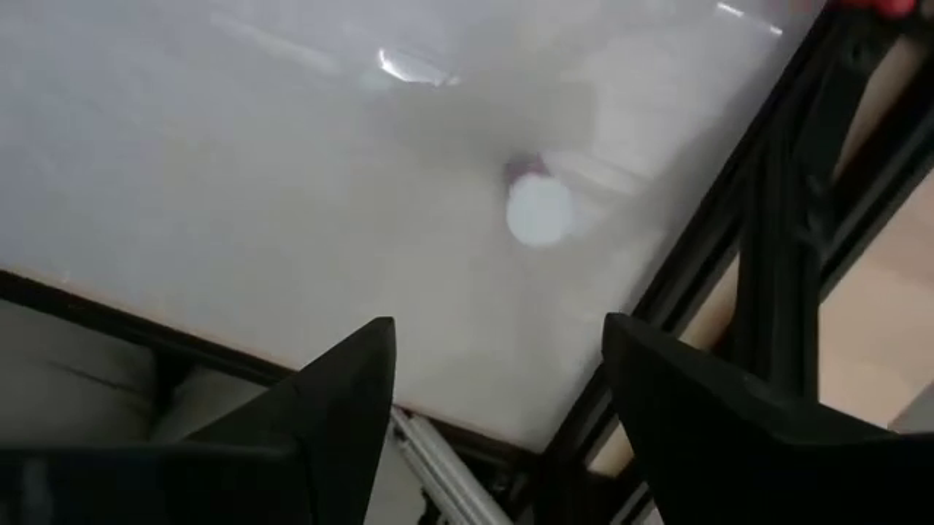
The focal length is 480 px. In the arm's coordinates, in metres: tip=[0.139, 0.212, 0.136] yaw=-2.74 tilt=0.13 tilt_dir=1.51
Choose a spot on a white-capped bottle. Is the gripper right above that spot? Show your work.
White-capped bottle: at (540, 209)
Spot straight below the gripper: (502, 165)
Offset right in the picture ≈ 0.013 m
Offset up in the picture ≈ 0.002 m
Picture right, in the arm's axes = (cos(yaw), sin(yaw)) = (cos(-2.74), sin(-2.74)) = (-0.920, -0.391)
Picture up, in the arm's axes = (-sin(yaw), cos(yaw)) = (0.391, -0.920)
Move = offset right × picture right + offset up × picture up = 0.013 × (-0.920, -0.391) + 0.002 × (0.391, -0.920) = (-0.011, -0.007) m
Target = tip + move = (0.139, 0.212) + (-0.011, -0.007) = (0.128, 0.205) m
Length of the move = √((-0.011)² + (-0.007)²) = 0.013 m
Lined up (within 0.02 m)? 0.013 < 0.02, so yes
